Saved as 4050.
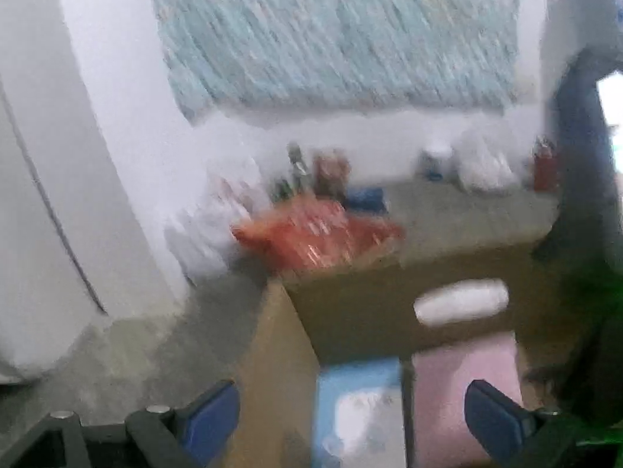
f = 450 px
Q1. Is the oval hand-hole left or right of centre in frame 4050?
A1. right

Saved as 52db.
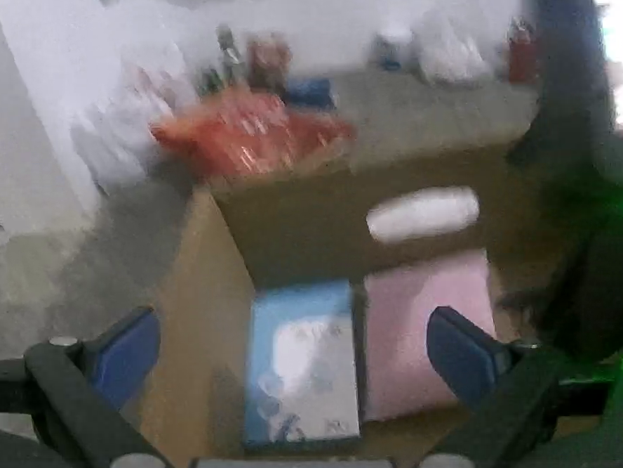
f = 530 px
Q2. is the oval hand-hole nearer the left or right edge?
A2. right

